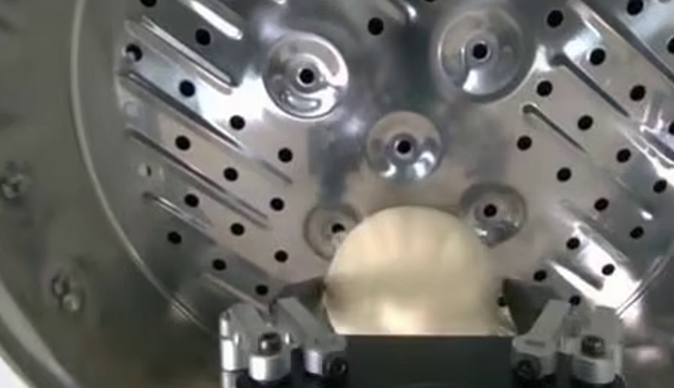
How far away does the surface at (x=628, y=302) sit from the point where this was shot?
0.224 metres
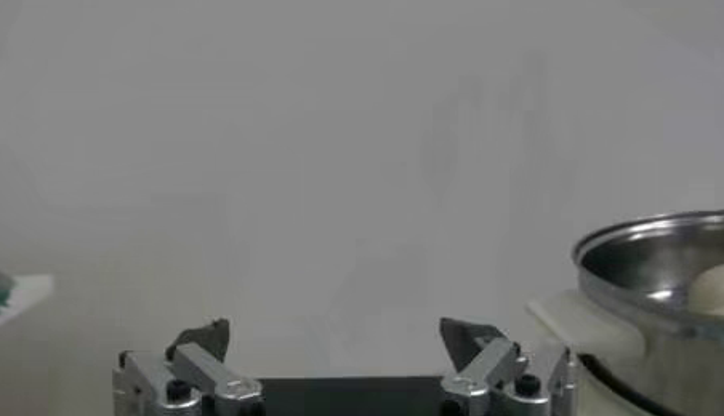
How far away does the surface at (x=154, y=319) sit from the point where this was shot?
0.696 metres
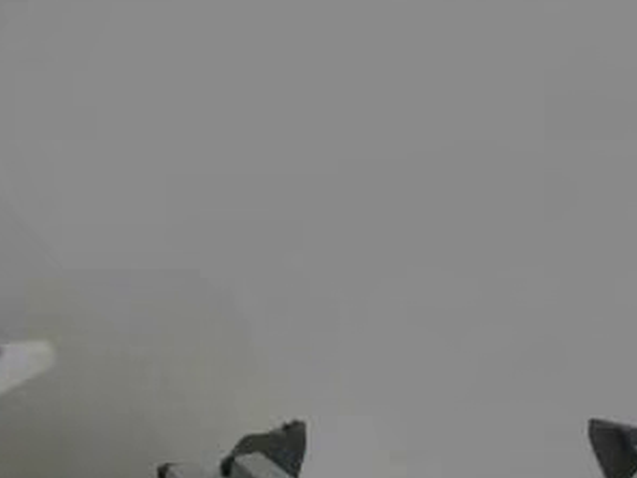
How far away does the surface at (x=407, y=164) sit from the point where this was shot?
0.656 metres
